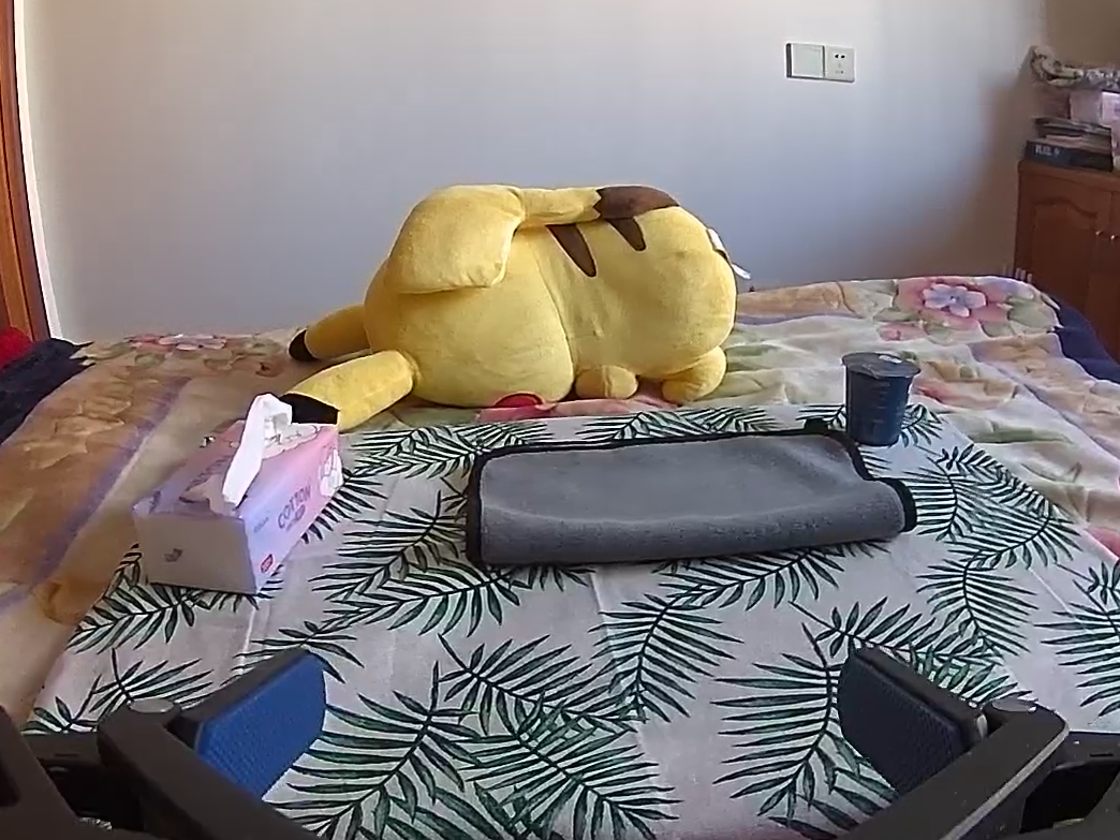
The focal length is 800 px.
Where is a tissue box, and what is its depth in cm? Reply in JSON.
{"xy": [242, 506], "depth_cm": 43.0}
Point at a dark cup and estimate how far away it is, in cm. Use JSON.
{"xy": [878, 396], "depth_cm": 61.5}
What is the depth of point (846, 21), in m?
1.549
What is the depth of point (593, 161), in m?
1.644
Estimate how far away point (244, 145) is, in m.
1.533
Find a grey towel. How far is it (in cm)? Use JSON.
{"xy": [688, 496], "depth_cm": 53.3}
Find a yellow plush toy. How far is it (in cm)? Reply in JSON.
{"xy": [559, 308], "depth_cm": 76.2}
